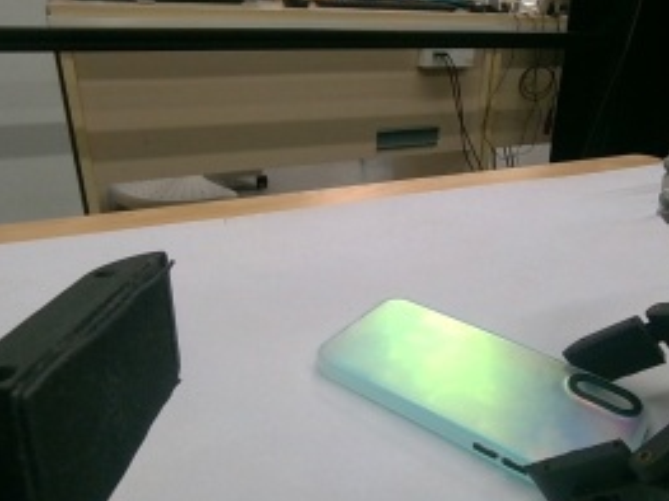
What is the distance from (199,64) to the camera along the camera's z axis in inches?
54.69

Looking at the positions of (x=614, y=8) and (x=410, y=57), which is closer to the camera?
(x=614, y=8)

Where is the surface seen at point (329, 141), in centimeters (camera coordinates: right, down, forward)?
(-1.2, -31.7, 160.0)

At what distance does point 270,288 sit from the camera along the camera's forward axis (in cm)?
35.5

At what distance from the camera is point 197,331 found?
12.30 inches

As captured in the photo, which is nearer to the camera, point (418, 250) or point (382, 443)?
point (382, 443)

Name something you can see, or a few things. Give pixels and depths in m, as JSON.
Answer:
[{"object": "wooden bench", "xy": [278, 87], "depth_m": 1.480}, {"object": "case", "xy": [456, 375], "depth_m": 0.261}]

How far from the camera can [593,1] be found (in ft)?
4.54

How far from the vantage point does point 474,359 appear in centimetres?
27.1

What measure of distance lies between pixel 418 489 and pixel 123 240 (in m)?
0.29

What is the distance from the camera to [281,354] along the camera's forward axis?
0.29 metres

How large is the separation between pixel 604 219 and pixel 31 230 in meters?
0.49

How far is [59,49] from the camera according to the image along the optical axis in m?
0.99

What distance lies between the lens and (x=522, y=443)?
22.1 centimetres

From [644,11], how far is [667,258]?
1.19 metres

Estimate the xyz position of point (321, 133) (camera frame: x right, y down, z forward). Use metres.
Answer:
(-0.033, -0.335, 1.581)

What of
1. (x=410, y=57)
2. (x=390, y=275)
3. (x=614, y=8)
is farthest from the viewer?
(x=410, y=57)

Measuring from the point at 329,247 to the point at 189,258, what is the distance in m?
0.10
